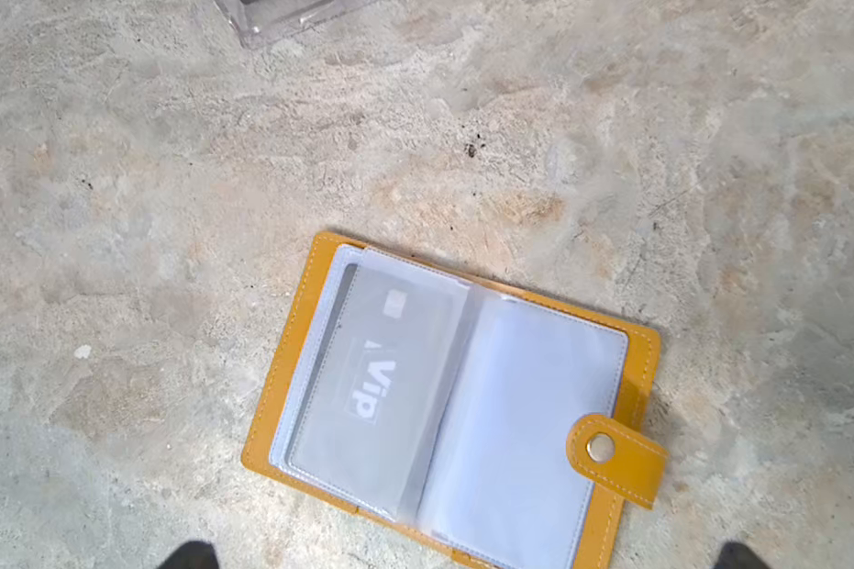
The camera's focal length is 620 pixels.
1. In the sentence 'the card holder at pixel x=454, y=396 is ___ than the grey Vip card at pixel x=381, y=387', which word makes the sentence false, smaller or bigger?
Smaller
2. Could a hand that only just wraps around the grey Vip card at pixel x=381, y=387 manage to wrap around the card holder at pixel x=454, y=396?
No
